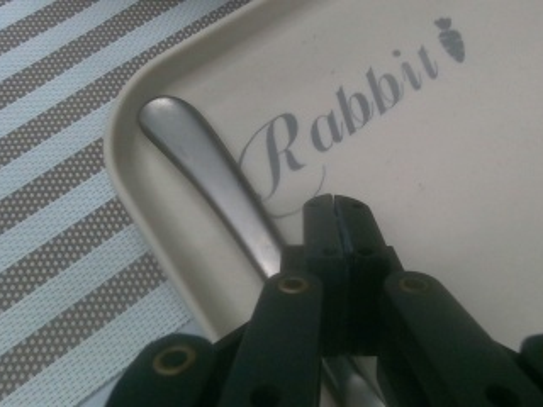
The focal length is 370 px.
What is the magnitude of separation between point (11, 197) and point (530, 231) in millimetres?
171

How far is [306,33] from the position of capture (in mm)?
136

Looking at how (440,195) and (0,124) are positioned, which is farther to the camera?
(0,124)

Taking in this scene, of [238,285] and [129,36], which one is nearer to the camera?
[238,285]

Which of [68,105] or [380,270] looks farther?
[68,105]

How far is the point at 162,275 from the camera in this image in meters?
0.118

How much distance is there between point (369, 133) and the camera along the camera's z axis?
0.406 feet

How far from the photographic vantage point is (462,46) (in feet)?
0.427

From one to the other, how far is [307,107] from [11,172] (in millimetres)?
105

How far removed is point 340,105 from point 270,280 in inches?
3.07

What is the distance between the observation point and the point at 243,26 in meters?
0.132

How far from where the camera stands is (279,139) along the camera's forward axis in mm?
125

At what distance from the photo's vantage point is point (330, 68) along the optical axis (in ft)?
0.432

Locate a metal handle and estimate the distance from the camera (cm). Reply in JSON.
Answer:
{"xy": [209, 178], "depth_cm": 12.1}

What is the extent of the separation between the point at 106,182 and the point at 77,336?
0.050m

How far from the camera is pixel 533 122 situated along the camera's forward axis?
12.0 cm

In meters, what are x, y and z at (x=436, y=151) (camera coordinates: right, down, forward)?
(0.056, -0.017, 0.120)

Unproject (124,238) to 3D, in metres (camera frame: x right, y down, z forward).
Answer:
(-0.047, 0.011, 0.122)
